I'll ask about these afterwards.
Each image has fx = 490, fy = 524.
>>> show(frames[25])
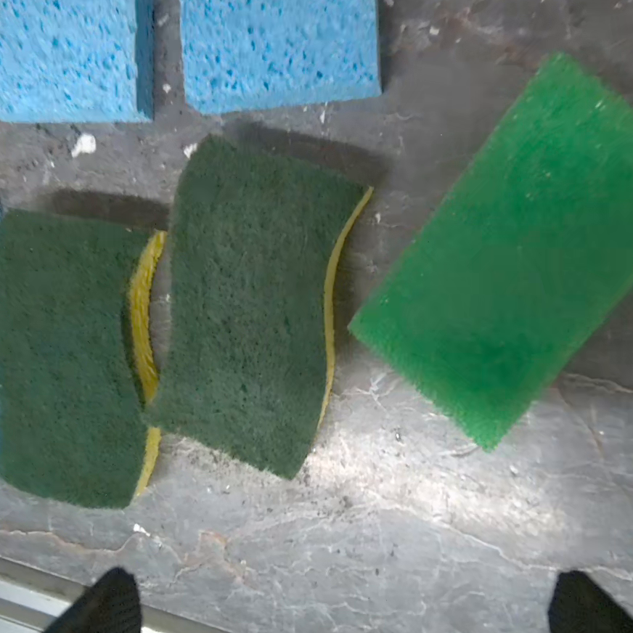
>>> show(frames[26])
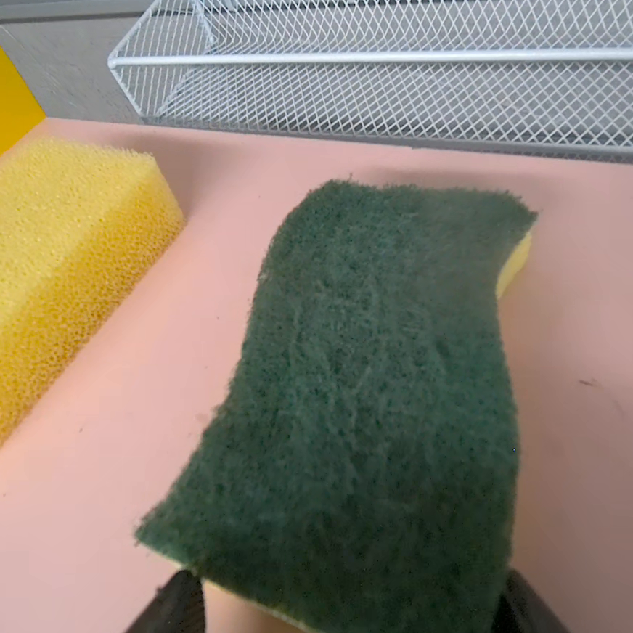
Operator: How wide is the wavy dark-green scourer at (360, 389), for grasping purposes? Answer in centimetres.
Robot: 6.7
